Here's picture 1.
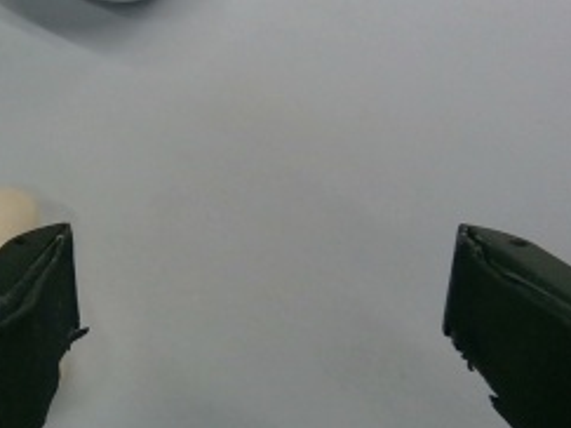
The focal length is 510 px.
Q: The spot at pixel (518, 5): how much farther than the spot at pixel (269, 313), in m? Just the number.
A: 0.125
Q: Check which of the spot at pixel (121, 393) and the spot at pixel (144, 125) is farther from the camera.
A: spot at pixel (144, 125)
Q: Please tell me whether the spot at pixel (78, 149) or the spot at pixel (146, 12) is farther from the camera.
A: spot at pixel (146, 12)
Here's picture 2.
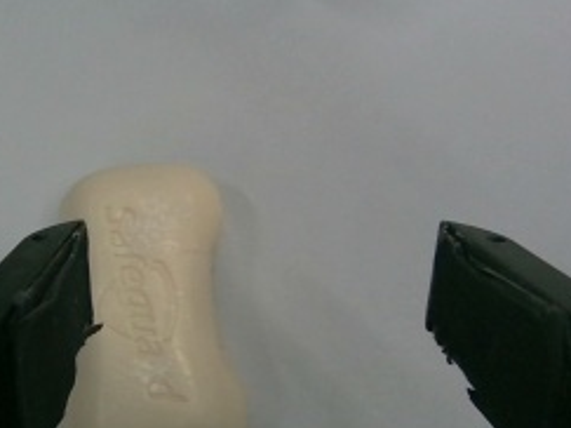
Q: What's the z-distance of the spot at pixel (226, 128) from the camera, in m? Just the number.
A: 0.192
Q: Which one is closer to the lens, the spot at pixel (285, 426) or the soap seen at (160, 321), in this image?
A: soap seen at (160, 321)
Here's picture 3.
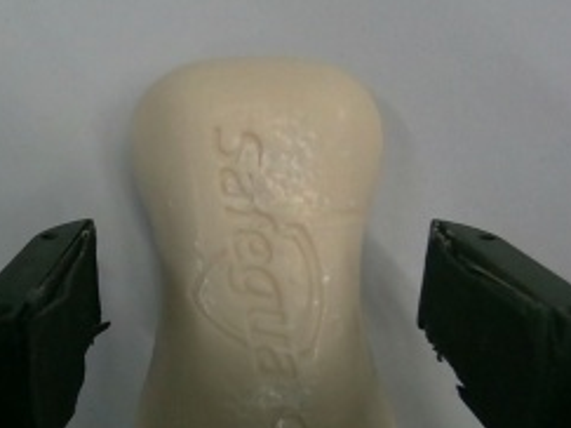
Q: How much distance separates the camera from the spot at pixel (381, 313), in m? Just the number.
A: 0.123
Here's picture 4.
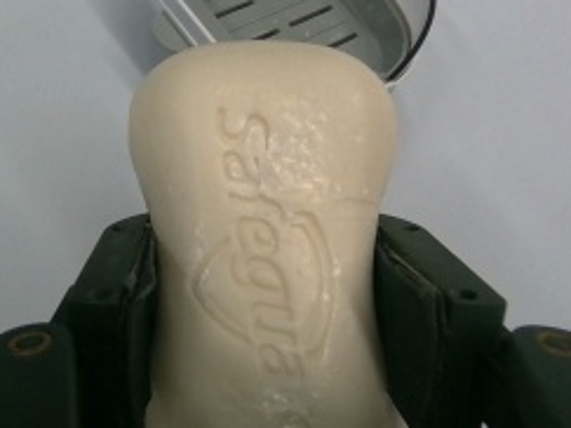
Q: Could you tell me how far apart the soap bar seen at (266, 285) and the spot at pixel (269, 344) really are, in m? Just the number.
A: 0.008
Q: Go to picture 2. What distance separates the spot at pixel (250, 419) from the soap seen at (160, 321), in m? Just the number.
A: 0.049
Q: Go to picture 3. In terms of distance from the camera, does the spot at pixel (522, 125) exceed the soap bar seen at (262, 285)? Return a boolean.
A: True
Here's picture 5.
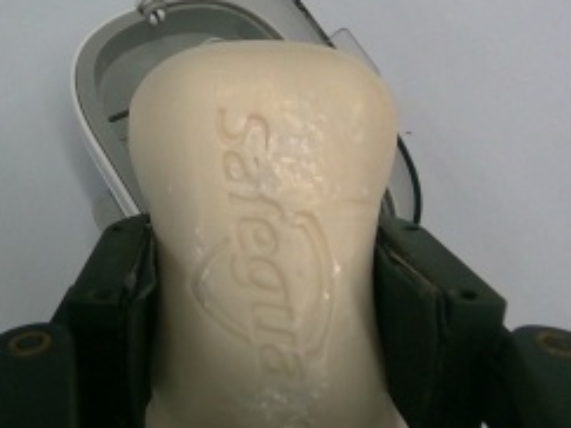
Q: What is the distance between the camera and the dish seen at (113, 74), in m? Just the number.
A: 0.171
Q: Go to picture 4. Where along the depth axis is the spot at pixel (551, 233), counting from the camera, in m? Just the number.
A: 0.240
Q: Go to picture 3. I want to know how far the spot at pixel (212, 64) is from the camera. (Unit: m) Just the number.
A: 0.098
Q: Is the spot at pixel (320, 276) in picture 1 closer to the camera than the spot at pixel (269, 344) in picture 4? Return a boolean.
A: False
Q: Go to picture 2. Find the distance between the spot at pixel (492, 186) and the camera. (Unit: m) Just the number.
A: 0.201
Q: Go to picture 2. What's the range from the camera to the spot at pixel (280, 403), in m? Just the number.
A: 0.162
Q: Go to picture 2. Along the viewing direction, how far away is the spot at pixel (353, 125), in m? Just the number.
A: 0.200
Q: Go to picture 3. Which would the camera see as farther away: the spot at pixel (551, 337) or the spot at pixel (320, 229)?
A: spot at pixel (320, 229)
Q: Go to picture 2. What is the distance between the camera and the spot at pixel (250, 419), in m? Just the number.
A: 0.159
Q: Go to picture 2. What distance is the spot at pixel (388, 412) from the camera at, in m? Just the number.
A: 0.167
